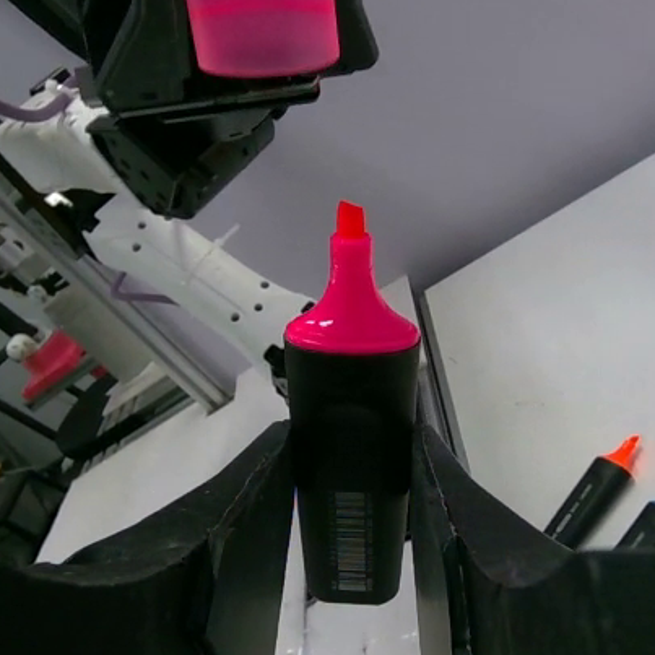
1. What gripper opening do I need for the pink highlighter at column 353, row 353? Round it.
1 inch.
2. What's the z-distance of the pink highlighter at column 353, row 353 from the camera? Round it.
5 inches.
